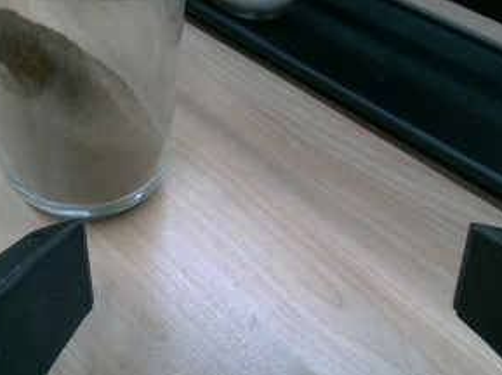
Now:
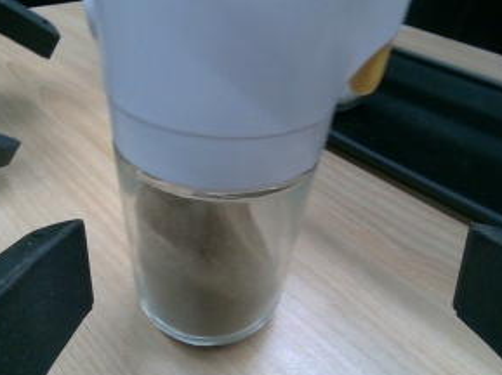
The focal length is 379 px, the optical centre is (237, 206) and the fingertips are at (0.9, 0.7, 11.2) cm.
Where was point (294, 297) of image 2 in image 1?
[185, 183]
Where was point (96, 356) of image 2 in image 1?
out of view
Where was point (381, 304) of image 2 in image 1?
[275, 194]
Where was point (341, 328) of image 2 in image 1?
[230, 213]
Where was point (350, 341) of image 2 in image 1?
[237, 223]
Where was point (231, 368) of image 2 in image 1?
[106, 244]
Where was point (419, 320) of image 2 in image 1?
[312, 210]
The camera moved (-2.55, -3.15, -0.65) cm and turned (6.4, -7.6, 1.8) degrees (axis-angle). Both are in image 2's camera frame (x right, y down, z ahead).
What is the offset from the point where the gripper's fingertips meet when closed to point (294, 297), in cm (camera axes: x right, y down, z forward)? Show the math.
Same point in image 1: (185, 183)
Lens distortion: small
Without the rotation = (185, 183) rotated by (-6.4, 7.6, -1.8) degrees = (236, 226)
Parallax in y = 226 − 297 = -71 px
Pixels from centre = 226 − 206 = 20 px
Depth = (focal length × move down − pixels from centre × move ahead) / parallax = (379 × (-3.15) − 20 × (-0.65)) / (-71) = (-1193.85 − (-13)) / (-71) = -1180.85 / (-71) = 16.6 cm
Right of the camera = (x − centre x) × depth / focal length = (294 − 237) × 16.6 / 379 = 2.5 cm
Down from the camera = (y − centre y) × depth / focal length = (297 − 206) × 16.6 / 379 = 4.0 cm
Offset = (right, down, depth) − fingertips = (2.5, 4.0, 16.6) − (0.9, 0.7, 11.2) = (1.6, 3.3, 5.4) cm
Is that point where the fingertips would close? no
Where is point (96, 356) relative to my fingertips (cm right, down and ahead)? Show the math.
Same point in image 1: out of view, so can't triangulate
Depth ≈ 14.0 cm
Right of the camera = (x − centre x) × depth / focal length = (96 − 237) × 14.0 / 379 = -5.2 cm
Down from the camera = (y − centre y) × depth / focal length = (356 − 206) × 14.0 / 379 = 5.5 cm
Offset = (right, down, depth) − fingertips = (-5.2, 5.5, 14.0) − (0.9, 0.7, 11.2) = (-6.1, 4.8, 2.8) cm
Is that point where the fingertips would close? no
